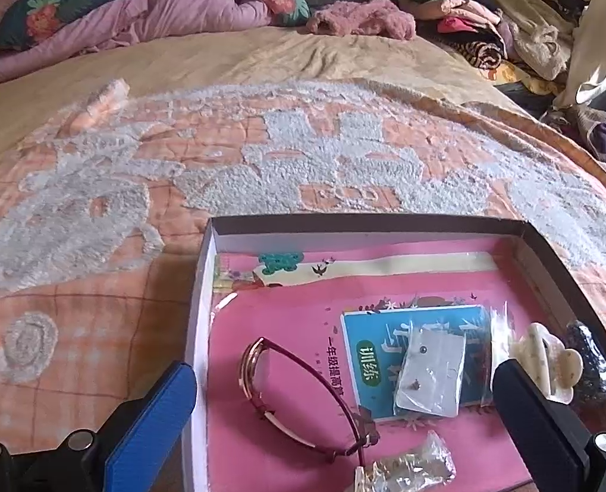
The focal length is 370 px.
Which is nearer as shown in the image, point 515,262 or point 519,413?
point 519,413

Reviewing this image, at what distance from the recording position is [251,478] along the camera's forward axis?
17.4cm

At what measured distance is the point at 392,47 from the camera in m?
1.072

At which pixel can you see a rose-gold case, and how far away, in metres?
(282, 385), 0.219 metres

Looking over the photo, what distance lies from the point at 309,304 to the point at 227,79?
1.941 feet

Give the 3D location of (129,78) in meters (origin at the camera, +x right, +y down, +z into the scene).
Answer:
(-0.416, -0.394, 0.731)

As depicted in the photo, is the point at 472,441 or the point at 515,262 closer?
the point at 472,441

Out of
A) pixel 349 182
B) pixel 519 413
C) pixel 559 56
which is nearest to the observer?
pixel 519 413

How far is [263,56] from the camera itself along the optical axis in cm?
84.8

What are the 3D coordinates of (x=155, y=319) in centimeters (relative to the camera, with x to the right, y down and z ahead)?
(-10.9, 5.2, 24.9)

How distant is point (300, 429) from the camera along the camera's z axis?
0.197 m

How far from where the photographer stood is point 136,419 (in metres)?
0.076

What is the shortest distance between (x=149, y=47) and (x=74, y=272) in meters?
1.034

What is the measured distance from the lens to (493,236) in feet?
1.060

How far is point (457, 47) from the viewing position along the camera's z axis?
4.289ft

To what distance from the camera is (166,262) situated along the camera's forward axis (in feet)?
0.953

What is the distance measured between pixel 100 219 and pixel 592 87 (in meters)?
1.838

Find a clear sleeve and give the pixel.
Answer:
(432, 373)

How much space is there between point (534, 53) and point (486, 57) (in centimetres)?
25.6

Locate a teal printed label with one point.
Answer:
(373, 337)
